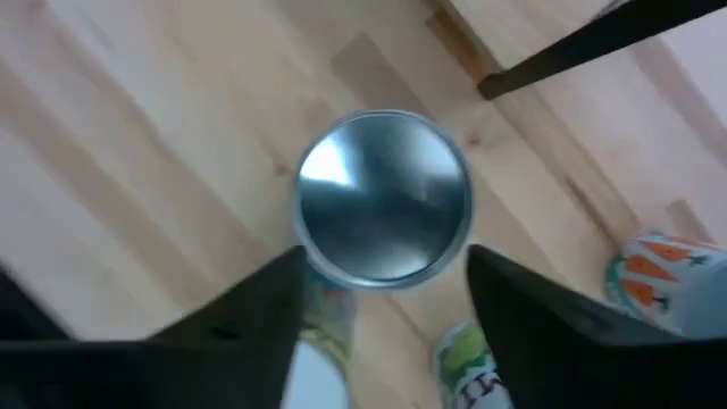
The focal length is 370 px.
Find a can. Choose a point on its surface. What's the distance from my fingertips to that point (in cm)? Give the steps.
Where the fingertips would meet: pixel (396, 266), depth: about 10.9 cm
Can: pixel (384, 213), depth: about 14.5 cm
Ahead = object depth - fingertip depth = 14.5 - 10.9 = 3.6 cm
Right of the fingertips: about -0.1 cm
Down from the fingertips: about -1.5 cm
Straight-line distance = sqrt(ahead^2 + right^2 + down^2) = sqrt(3.6^2 + (-0.1)^2 + (-1.5)^2) = 3.9 cm
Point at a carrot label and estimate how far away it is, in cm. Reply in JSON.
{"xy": [652, 278], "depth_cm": 19.4}
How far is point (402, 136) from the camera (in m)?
0.143
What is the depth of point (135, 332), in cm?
25.2
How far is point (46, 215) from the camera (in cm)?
24.2
